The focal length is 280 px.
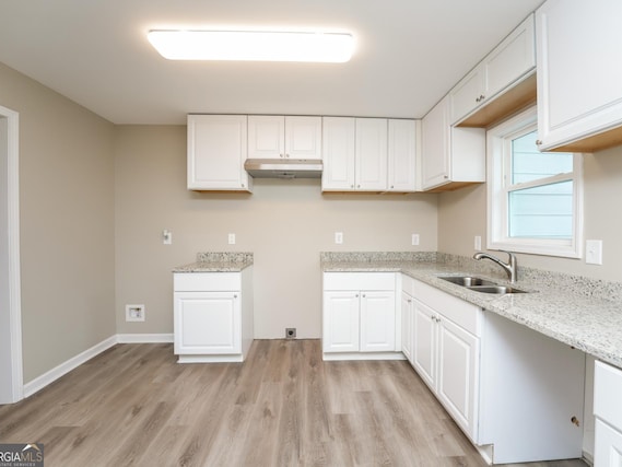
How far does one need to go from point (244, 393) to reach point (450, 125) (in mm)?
2646

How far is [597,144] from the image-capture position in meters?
1.25

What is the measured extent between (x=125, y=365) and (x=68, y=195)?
158cm

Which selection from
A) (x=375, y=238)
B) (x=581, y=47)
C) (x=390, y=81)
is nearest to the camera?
(x=581, y=47)

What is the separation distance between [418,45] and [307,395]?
8.08 feet

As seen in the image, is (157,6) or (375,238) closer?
(157,6)

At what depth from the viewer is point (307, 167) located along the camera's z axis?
102 inches

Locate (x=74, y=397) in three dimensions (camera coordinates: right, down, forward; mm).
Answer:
(-1704, 1189, 2104)

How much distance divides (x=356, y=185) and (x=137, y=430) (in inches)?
97.0

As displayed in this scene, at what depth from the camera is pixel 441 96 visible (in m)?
2.30

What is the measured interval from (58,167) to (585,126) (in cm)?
350

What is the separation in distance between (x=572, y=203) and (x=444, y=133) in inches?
43.5

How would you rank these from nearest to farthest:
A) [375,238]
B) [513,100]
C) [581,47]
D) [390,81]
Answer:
[581,47] → [513,100] → [390,81] → [375,238]

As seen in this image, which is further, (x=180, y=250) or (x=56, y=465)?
(x=180, y=250)

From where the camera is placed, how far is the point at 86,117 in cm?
273

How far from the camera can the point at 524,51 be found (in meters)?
1.41

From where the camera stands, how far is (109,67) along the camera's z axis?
6.58 feet

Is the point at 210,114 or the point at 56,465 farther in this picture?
the point at 210,114

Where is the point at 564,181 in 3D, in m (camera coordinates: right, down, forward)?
(1.50, -0.31, 1.57)

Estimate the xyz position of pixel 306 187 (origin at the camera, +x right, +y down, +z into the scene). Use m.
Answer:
(-0.04, -0.50, 3.05)

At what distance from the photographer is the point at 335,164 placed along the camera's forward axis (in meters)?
2.72

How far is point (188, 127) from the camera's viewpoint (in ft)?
8.81

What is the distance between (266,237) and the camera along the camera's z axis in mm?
3087
